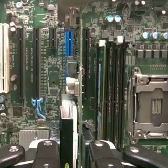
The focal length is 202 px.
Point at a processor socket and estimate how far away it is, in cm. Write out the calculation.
Pixel: (155, 104)
Opposite edges: (156, 138), (157, 75)
Size in pixels = √((157 − 156)² + (138 − 75)²) = 63 px
Physical size ≈ 8.3 cm
Distance from the camera = focal length × physical size ÷ size in pixels = 202 × 8.3 ÷ 63 = 26.6 cm
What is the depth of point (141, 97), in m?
0.261
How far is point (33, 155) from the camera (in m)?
0.101
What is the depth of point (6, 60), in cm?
24.7
